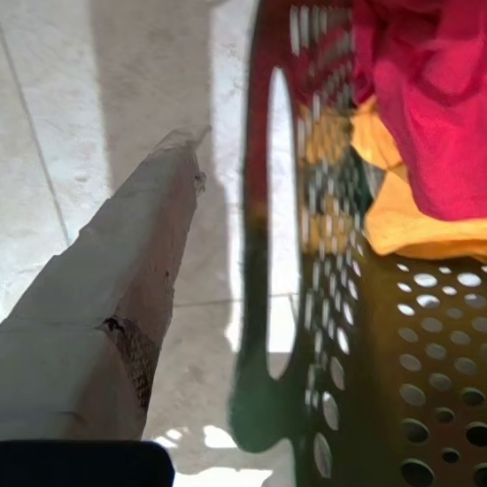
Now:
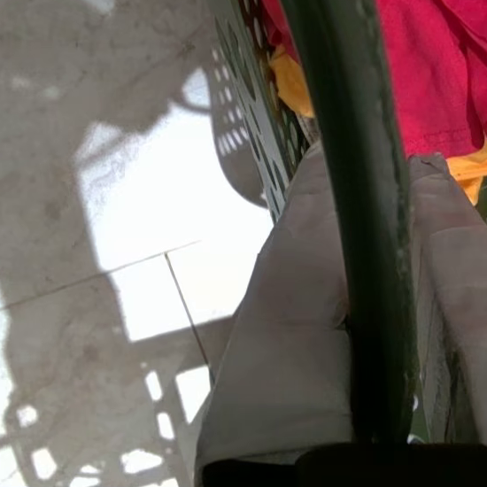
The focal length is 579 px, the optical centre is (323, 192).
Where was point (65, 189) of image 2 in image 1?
[196, 207]
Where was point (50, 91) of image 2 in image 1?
[197, 101]
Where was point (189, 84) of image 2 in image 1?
hidden
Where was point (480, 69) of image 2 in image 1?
moved
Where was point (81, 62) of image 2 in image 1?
[235, 73]
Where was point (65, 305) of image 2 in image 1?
[178, 320]
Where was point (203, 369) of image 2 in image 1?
hidden
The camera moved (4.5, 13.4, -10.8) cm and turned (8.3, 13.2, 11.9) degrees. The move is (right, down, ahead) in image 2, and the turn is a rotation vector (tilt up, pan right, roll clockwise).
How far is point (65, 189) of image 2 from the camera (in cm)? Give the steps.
In image 1: (196, 207)
Lens distortion: small
Without the rotation = (196, 207) rotated by (-8.3, -13.2, -11.9) degrees = (59, 340)
Disparity in y = 340 - 189 = 151 px
Pixels from centre = 340 - 192 = 148 px
Depth = (focal length * move down - pixels from centre * move ahead) / disparity = (579 * 13.4 - 148 * (-10.8)) / 151 = (7758.6 - (-1598.4)) / 151 = 9357 / 151 = 62.0 cm
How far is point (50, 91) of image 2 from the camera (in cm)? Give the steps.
In image 1: (197, 101)
Lens distortion: small
Without the rotation = (197, 101) rotated by (-8.3, -13.2, -11.9) degrees = (41, 226)
Disparity in y = 226 - 91 = 135 px
Pixels from centre = 226 - 192 = 34 px
Depth = (focal length * move down - pixels from centre * move ahead) / disparity = (579 * 13.4 - 34 * (-10.8)) / 135 = (7758.6 - (-367.2)) / 135 = 8125.8 / 135 = 60.2 cm
